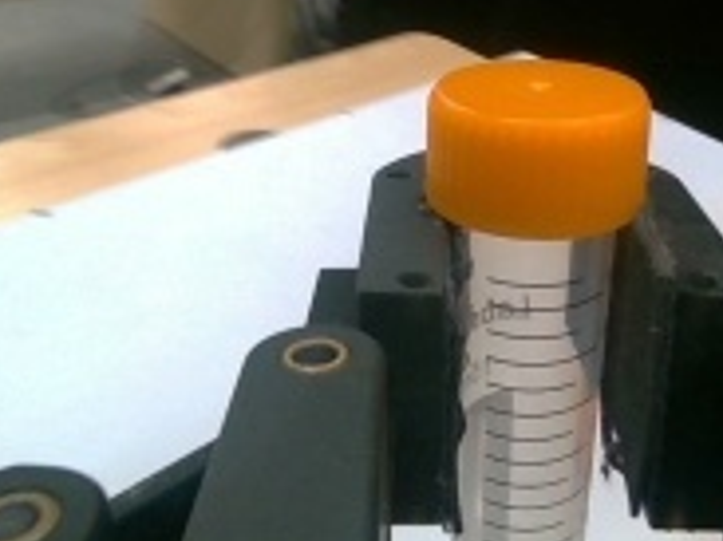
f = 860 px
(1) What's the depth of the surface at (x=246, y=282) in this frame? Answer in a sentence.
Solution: I'd estimate 0.39 m.
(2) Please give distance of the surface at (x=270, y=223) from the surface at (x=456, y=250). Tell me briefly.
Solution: Straight line: 0.34 m.
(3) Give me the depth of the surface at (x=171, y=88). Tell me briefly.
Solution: 1.98 m, roughly.
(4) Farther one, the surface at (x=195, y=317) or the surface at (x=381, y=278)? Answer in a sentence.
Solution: The surface at (x=195, y=317) is more distant.
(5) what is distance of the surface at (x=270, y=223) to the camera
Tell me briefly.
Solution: Close to 0.43 m.
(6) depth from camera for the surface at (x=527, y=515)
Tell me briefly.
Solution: 0.10 m, roughly.
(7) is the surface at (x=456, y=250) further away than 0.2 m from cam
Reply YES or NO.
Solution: NO
